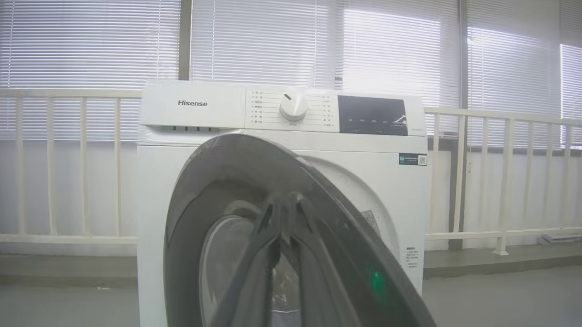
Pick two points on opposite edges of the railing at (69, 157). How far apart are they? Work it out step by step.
Real span ≈ 85.9 cm
Edges: (68, 243), (70, 89)
Span in pixels = √((70 − 68)² + (243 − 89)²) = 154 px
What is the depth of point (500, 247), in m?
1.46
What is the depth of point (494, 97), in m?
1.66
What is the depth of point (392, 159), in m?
0.47
